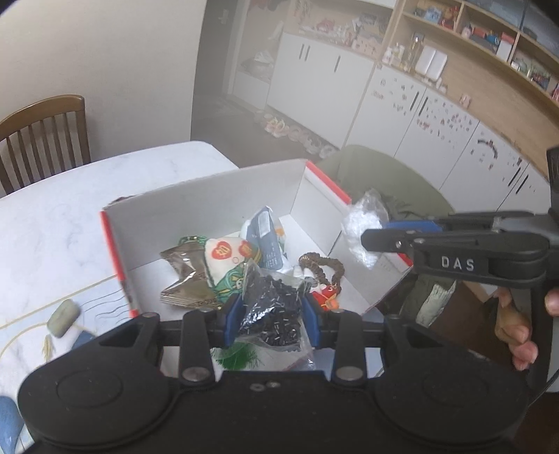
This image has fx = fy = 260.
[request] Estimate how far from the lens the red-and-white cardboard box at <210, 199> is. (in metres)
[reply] Looks like 0.305 m.
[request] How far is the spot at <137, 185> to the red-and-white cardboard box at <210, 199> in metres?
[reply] Straight line: 0.193 m.
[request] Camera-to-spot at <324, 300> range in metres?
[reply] Roughly 0.293 m from the viewpoint.
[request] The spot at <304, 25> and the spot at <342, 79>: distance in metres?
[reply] That's roughly 0.840 m.
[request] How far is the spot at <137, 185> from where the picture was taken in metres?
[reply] 0.402 m, roughly.
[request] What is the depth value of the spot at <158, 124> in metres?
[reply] Around 1.091 m.
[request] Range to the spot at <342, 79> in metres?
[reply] The camera is 1.653 m from the spot at <342, 79>.
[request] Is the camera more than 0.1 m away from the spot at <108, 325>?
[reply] yes
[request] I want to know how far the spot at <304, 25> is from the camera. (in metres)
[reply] Approximately 1.820 m.
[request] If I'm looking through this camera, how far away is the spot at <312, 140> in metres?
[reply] It's 2.173 m away.
